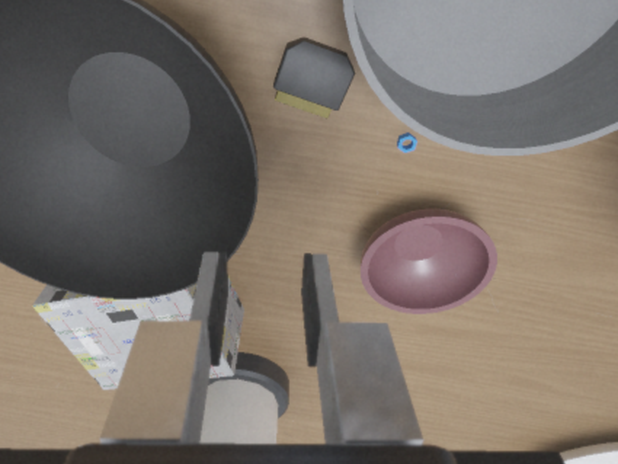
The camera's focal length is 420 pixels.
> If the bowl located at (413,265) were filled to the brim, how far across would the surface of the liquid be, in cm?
approx. 7.3 cm
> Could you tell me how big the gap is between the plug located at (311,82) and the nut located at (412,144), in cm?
approx. 4.2 cm
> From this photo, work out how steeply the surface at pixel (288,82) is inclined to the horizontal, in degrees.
approx. 0 deg
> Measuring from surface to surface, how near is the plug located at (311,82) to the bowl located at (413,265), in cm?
approx. 7.4 cm
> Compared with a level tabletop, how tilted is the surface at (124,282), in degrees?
approx. 78 deg
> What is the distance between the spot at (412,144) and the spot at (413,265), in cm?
approx. 9.4 cm
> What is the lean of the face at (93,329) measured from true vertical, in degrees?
approx. 90 deg
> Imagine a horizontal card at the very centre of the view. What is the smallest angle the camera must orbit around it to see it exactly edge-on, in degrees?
approx. 51 deg
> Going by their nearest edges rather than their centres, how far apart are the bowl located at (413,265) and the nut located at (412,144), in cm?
approx. 3.6 cm
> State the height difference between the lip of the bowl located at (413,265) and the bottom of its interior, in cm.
approx. 2.5 cm
